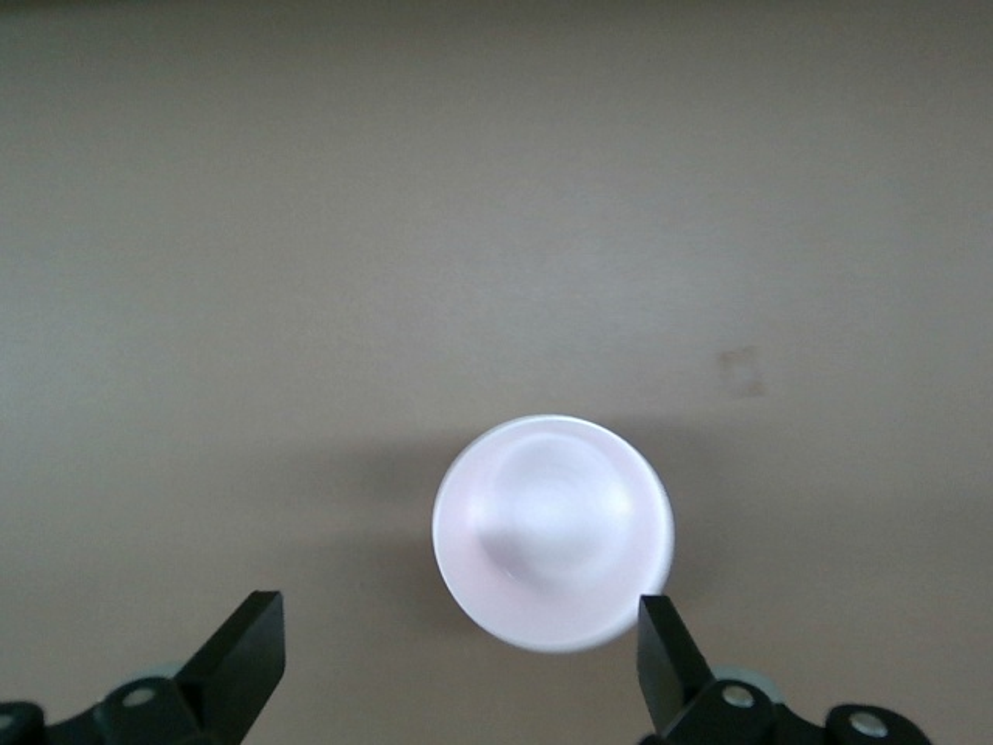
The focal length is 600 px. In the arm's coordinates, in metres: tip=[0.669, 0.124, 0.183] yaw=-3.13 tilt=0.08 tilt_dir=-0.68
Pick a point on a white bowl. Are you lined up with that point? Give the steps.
White bowl: pixel (553, 526)
Spot straight below the gripper: (503, 474)
Gap right in the image: about 0.028 m
Gap up in the image: about -0.031 m
Image right, in the arm's axes = (cos(yaw), sin(yaw)) = (cos(-3.13), sin(-3.13)) = (-1.000, -0.012)
Image up, in the arm's axes = (-sin(yaw), cos(yaw)) = (0.012, -1.000)
Move = gap right * image right + gap up * image up = 0.028 * (-1.000, -0.012) + (-0.031) * (0.012, -1.000) = (-0.028, 0.031) m
New position = tip + move = (0.669, 0.124) + (-0.028, 0.031) = (0.641, 0.155) m
Length of the move = sqrt((-0.028)^2 + 0.031^2) = 0.042 m
Lined up (within 0.02 m)? 0.042 >= 0.02, so no
